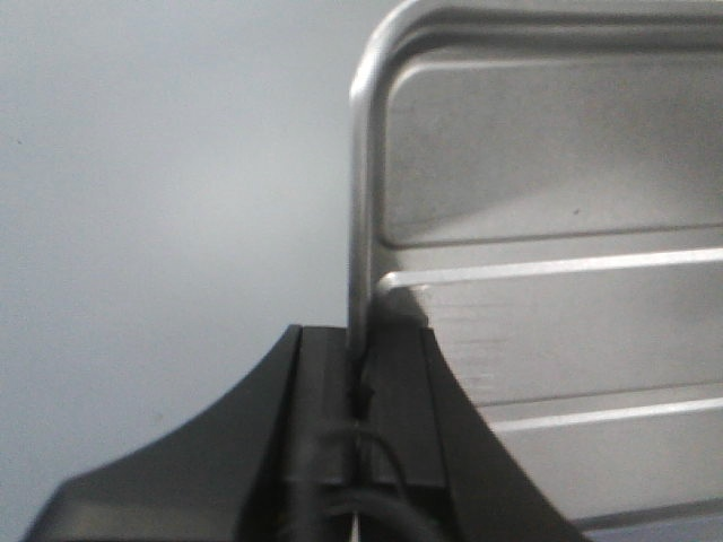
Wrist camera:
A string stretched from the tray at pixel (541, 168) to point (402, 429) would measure 70 millimetres.
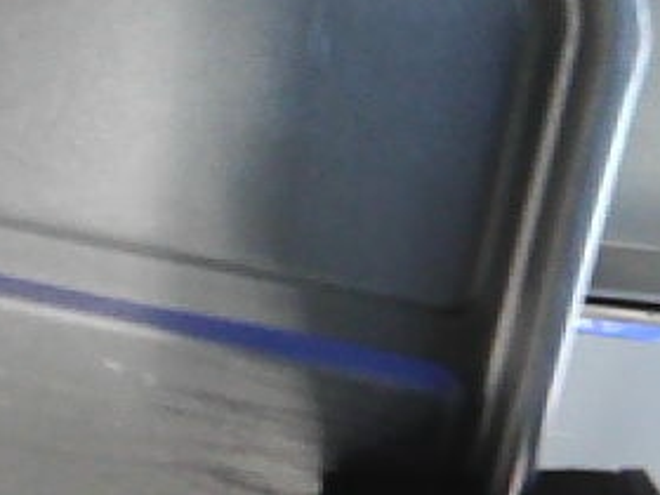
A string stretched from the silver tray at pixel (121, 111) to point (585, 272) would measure 49 millimetres.
